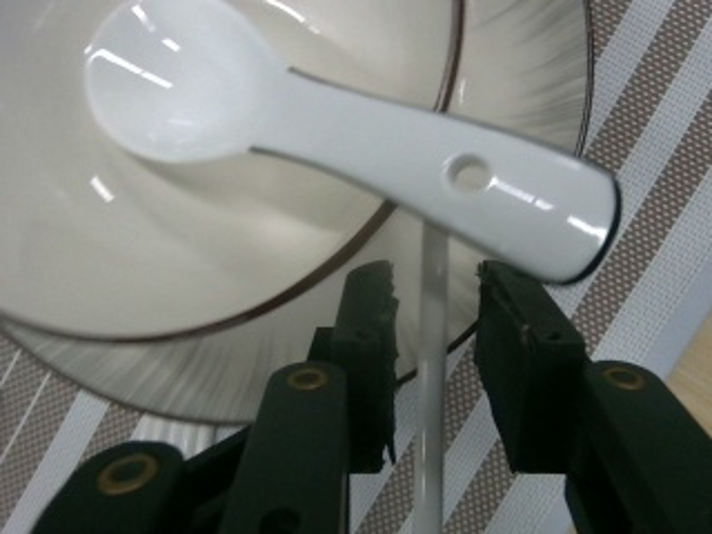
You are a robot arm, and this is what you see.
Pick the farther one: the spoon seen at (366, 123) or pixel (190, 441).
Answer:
pixel (190, 441)
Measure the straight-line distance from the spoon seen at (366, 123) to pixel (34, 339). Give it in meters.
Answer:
0.110 m
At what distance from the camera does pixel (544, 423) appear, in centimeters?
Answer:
7.3 cm
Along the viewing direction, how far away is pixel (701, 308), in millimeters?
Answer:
142 mm
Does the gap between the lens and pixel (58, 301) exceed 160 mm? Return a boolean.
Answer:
false
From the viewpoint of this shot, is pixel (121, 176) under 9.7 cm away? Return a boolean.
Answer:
false
